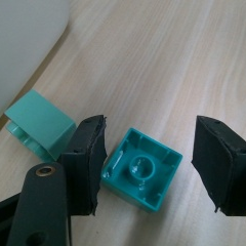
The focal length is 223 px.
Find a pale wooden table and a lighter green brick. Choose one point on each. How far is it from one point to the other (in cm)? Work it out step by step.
Pale wooden table: pixel (221, 61), depth ≈ 17.7 cm
Lighter green brick: pixel (39, 127), depth ≈ 10.8 cm
Gap in the image plane ≈ 12.8 cm
Depth gap = 17.7 - 10.8 = 6.9 cm
Total distance = sqrt(gap in the image plane^2 + depth gap^2) = sqrt(12.8^2 + 6.9^2) = 14.5 cm
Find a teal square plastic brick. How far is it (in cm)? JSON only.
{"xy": [143, 169], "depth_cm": 12.5}
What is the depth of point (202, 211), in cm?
12.6
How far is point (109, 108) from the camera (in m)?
0.152
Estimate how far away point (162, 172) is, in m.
0.128
